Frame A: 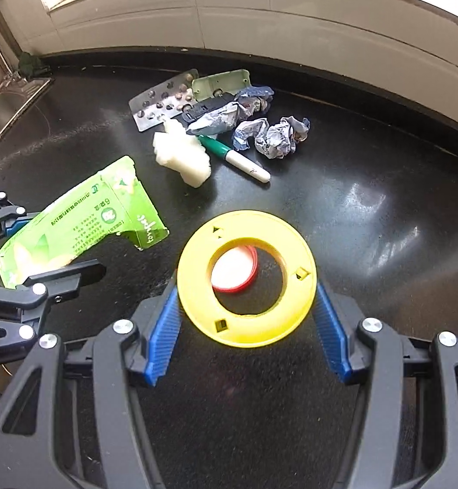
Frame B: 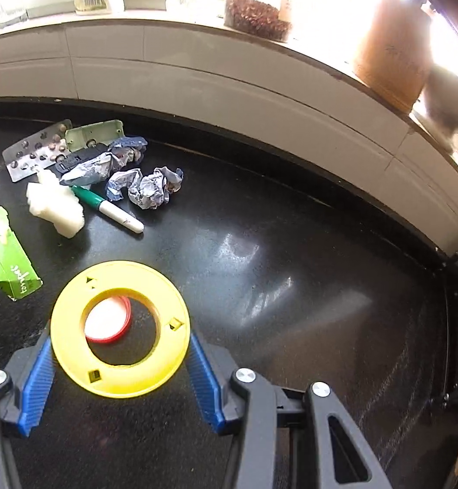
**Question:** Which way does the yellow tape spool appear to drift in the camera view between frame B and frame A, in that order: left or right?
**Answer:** Right

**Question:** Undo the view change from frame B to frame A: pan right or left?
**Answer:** Right

